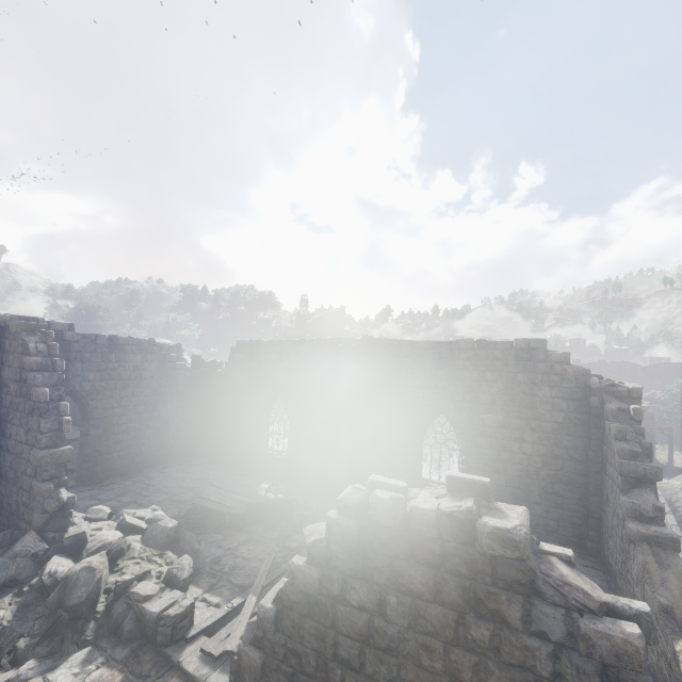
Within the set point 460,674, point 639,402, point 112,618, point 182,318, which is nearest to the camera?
point 460,674

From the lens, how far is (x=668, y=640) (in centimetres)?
578

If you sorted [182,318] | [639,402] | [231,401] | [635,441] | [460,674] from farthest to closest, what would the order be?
1. [182,318]
2. [231,401]
3. [639,402]
4. [635,441]
5. [460,674]

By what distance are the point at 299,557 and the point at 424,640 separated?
2.02m

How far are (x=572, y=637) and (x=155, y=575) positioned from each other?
29.5 feet

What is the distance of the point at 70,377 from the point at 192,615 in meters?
11.7

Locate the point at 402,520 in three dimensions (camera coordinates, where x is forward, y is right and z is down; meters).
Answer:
(4.52, 0.81, 2.38)

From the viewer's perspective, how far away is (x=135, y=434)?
16781 mm

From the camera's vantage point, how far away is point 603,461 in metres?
10.7

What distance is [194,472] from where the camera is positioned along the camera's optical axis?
56.0ft

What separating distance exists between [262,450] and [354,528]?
14.3m

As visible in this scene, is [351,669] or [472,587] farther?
[351,669]

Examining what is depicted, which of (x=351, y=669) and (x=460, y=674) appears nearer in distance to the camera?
(x=460, y=674)

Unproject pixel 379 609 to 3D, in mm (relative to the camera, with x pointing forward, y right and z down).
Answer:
(4645, 530, 3650)

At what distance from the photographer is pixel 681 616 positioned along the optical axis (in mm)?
6047

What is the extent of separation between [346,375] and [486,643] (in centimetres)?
1144

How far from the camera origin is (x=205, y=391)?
19922mm

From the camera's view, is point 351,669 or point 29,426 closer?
point 351,669

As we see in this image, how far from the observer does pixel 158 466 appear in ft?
57.7

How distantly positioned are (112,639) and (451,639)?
700 cm

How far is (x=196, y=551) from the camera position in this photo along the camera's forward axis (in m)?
10.2

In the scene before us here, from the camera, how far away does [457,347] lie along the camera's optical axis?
44.7ft

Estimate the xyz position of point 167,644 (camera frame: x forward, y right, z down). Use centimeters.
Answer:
(663, -337, 590)
